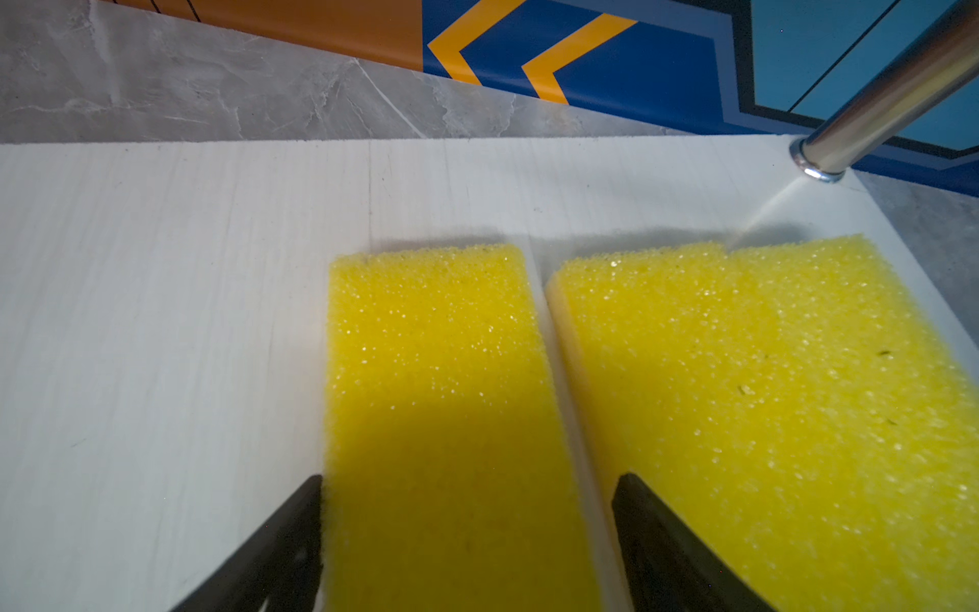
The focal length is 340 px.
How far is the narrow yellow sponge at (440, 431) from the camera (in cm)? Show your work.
Real size ≈ 6.7 cm
Edges: (326, 436), (563, 427)
Size in the image = √((563 − 326)² + (436 − 427)²) = 237 px
Depth = focal length × real size / size in the image = 340 × 6.7 / 237 = 9.6 cm
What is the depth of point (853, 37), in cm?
24.9
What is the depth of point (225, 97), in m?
0.25
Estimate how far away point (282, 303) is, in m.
0.13
